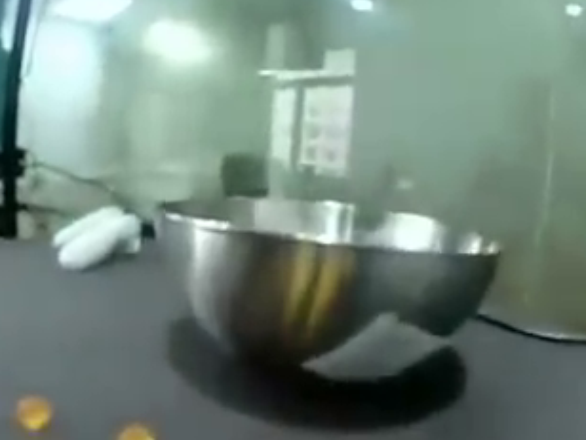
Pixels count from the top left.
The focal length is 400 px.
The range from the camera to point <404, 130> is 0.51 meters.
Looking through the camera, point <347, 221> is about 0.32 meters away.
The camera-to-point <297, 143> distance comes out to 0.62 meters.
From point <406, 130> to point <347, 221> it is 0.25 meters.
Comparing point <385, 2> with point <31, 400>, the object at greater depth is point <385, 2>.
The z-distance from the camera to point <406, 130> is 0.51 meters.
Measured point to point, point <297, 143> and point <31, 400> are 0.53 meters apart.
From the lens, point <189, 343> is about 0.24 meters away.
